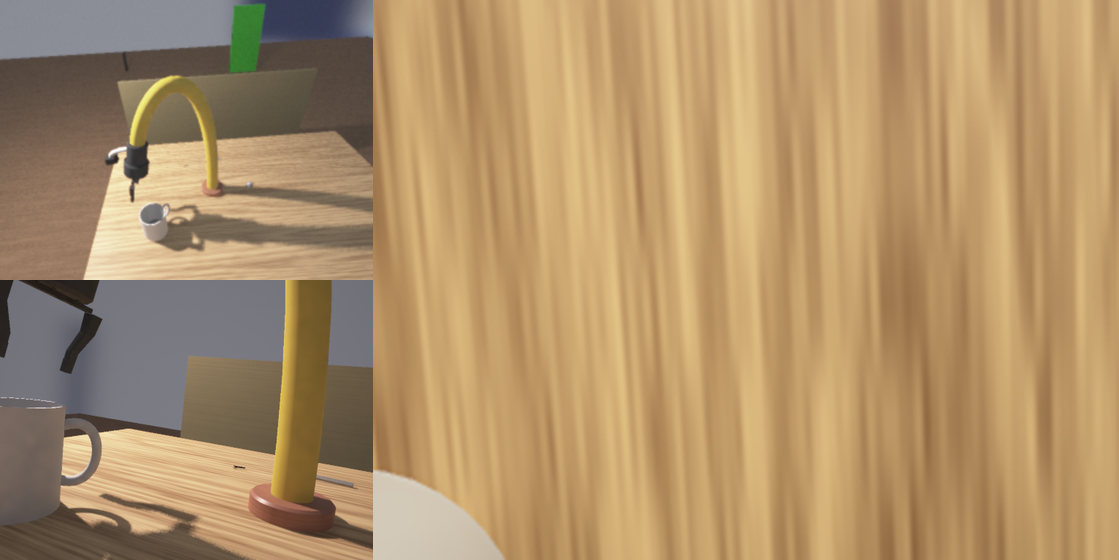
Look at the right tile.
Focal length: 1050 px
<question>Estimate the camera's range to point 565,143.
[1] 25 cm
[2] 45 cm
[3] 14 cm
[4] 82 cm</question>
<answer>[1] 25 cm</answer>
<question>Can you tell how far point 787,312 is from the camera?
[1] 25 cm
[2] 39 cm</question>
<answer>[1] 25 cm</answer>
<question>From where this photo was taken, how far away is point 1010,468?
[1] 12 cm
[2] 26 cm</question>
<answer>[2] 26 cm</answer>
<question>Check whether the distance from the camera to point 1090,249 is below 20 cm.
[1] No
[2] Yes</question>
<answer>[1] No</answer>
